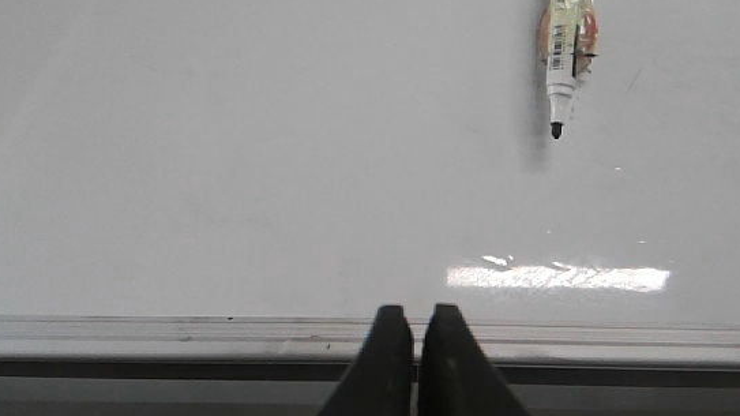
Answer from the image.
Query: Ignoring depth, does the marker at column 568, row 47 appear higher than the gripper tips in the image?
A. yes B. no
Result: A
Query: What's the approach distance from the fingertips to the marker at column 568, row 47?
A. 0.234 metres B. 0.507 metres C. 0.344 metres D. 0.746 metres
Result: A
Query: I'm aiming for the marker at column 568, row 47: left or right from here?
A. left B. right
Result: B
